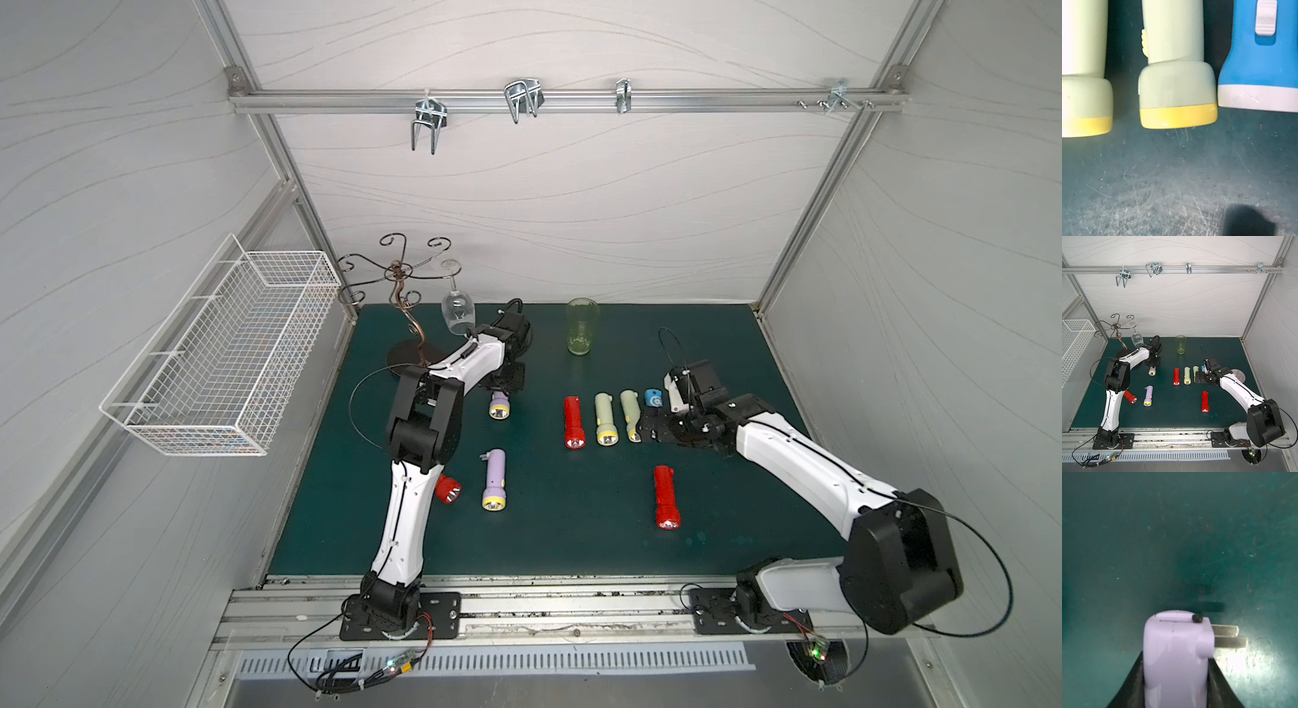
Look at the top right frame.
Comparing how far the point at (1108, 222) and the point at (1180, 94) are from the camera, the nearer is the point at (1180, 94).
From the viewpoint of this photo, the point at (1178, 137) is 8 inches away.
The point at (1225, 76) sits 6 inches from the camera.
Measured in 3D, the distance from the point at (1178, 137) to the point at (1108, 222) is 3 inches.
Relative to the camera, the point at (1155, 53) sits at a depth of 6 inches.
